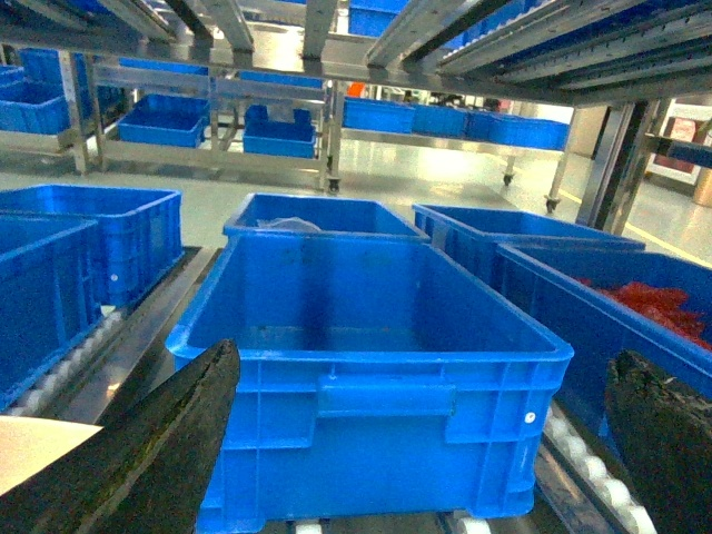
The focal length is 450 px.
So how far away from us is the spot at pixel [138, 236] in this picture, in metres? It's 0.825m away.
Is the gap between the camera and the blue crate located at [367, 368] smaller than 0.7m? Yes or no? yes
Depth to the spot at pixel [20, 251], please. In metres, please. Depth: 0.519m.
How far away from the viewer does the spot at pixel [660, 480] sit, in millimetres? 79mm or so.
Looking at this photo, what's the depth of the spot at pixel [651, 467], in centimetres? About 8.1cm.
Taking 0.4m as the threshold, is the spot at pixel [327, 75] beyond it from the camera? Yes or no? yes
